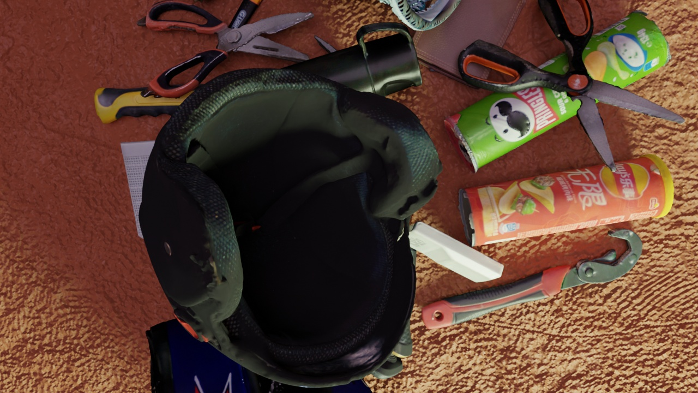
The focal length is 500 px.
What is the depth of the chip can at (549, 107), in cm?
55.7
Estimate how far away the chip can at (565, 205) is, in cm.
56.8
